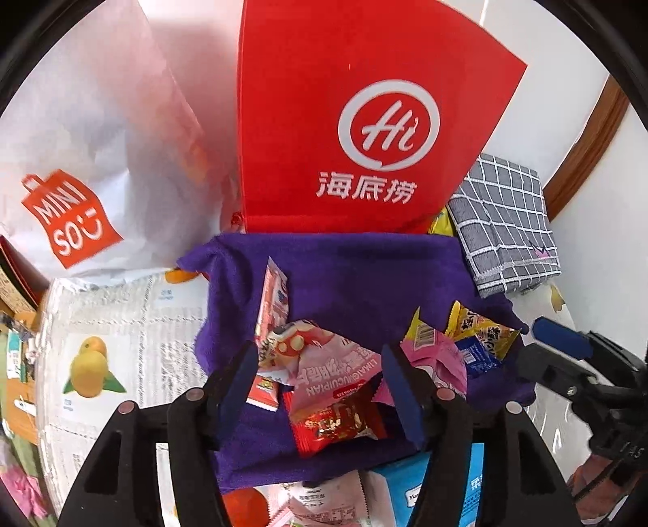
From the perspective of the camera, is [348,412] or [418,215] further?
[418,215]

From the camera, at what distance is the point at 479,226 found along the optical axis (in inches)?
10.35

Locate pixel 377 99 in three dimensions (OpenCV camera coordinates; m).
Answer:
(0.039, -0.126, 0.135)

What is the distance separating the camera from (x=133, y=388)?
0.534 feet

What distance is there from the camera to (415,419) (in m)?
0.070

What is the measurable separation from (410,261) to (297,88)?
0.737 ft

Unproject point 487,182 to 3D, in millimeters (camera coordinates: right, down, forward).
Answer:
(274, -164, 318)

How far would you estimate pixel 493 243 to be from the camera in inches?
10.35

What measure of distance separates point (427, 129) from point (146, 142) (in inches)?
8.11

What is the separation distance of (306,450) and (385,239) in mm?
218

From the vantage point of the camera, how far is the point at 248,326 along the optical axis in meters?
0.212

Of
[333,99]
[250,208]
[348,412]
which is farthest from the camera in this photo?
[250,208]

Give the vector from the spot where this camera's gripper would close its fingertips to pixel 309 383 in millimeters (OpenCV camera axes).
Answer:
(-6, 25, 8)

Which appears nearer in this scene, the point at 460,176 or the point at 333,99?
the point at 333,99

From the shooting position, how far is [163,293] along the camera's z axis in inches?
8.55

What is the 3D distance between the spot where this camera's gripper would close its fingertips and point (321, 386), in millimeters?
27

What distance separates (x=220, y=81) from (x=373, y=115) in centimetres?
16.9

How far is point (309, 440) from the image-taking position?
16.0 centimetres

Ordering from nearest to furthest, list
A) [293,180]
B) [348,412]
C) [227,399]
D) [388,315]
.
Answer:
[227,399] < [348,412] < [293,180] < [388,315]

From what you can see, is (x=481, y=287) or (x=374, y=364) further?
(x=481, y=287)

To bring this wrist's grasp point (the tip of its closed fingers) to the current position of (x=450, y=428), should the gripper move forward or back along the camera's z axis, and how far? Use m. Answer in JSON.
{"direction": "back", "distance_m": 0.073}

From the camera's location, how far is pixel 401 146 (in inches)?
6.83

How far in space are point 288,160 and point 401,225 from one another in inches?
5.98

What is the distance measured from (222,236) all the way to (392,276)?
0.603 feet

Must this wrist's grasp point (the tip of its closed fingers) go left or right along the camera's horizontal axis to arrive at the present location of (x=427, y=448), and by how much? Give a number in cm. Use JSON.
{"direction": "right", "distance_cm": 3.4}

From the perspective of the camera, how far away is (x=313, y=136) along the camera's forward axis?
159 mm

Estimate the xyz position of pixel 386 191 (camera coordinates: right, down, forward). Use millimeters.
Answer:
(63, -85, 220)
